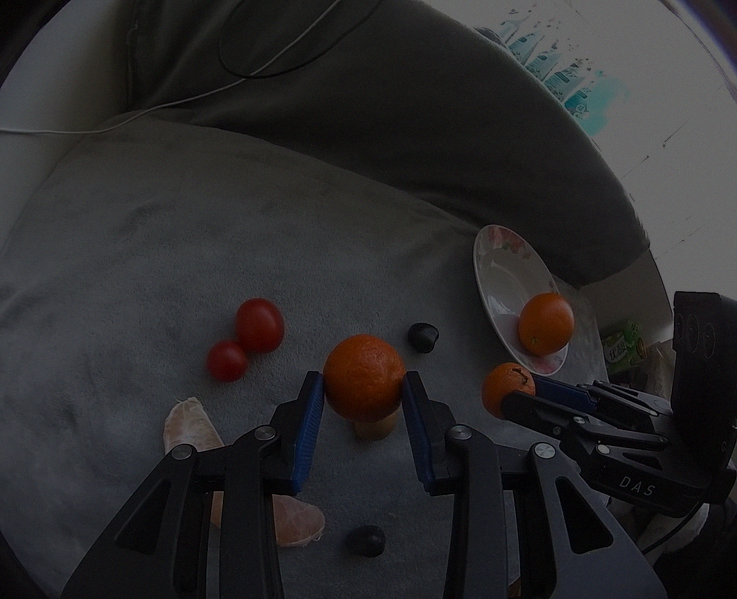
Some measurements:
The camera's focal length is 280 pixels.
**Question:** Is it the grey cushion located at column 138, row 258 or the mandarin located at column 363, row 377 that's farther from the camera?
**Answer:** the grey cushion

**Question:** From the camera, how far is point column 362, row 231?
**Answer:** 9.4 inches

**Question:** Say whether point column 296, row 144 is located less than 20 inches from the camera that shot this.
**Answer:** yes

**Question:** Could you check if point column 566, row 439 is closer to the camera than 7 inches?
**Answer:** yes

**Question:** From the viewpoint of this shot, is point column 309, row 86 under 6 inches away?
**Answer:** no

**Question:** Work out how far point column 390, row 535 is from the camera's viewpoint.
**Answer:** 5.6 inches

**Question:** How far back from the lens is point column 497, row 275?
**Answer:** 11.6 inches

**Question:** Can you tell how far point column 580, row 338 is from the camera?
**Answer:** 14.3 inches

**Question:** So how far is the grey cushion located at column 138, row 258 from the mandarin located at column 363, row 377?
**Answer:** 6.7 inches

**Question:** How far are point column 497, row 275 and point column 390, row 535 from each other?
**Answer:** 10.8 inches

